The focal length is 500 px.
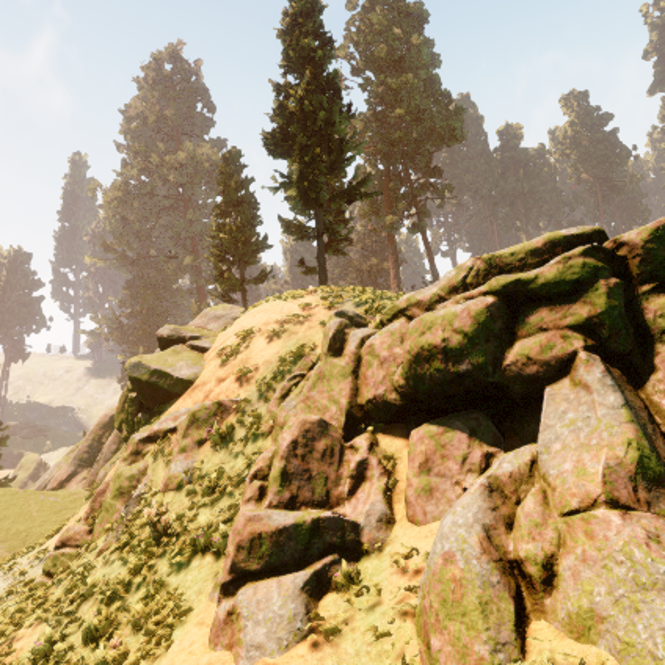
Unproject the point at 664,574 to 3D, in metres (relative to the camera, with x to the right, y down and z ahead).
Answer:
(3.36, 2.41, 5.31)

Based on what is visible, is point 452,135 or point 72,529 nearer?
point 72,529

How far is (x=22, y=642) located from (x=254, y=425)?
646cm

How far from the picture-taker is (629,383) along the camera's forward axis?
27.5 ft

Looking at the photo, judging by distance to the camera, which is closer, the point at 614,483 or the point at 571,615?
the point at 571,615

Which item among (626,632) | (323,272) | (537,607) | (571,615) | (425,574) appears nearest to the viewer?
(626,632)

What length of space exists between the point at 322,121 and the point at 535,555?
2087 centimetres

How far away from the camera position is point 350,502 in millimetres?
9999

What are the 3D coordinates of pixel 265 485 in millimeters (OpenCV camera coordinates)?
(-1308, 2956, 10469)

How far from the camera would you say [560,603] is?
6.04 meters

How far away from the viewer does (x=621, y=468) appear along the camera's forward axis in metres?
6.67

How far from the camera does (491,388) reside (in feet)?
31.4

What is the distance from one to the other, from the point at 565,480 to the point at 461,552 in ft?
5.72

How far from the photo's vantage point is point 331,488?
10.3 metres

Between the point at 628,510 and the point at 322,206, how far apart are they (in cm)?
1890

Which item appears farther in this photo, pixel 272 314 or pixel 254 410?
pixel 272 314

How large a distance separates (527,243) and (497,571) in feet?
20.8

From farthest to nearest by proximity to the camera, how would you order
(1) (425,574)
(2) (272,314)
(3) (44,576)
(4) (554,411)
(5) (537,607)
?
(2) (272,314), (3) (44,576), (4) (554,411), (1) (425,574), (5) (537,607)

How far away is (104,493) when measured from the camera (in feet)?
53.4

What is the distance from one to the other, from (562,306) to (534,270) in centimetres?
91

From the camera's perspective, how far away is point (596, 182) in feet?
250

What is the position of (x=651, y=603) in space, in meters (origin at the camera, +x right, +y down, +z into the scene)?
(3.14, 2.61, 5.19)

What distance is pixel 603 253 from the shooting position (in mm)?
8850
